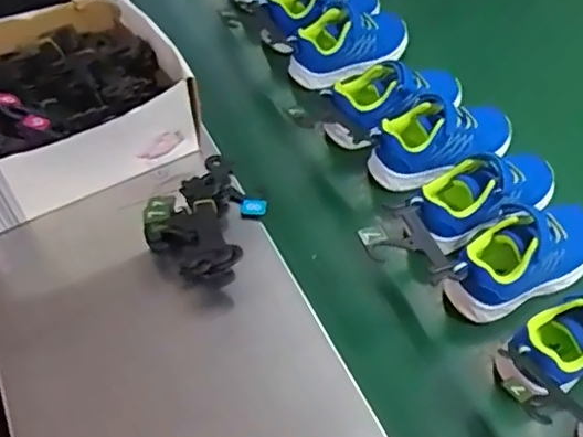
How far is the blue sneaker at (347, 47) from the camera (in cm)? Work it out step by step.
Edges: (288, 73), (406, 24)
Real size parallel to the image plane ≈ 15.8 cm
Size in the image = √((406 − 288)² + (73 − 24)²) = 128 px
Focal length ≈ 640 px
Distance = focal length × real size / size in the image = 640 × 15.8 / 128 = 79.0 cm
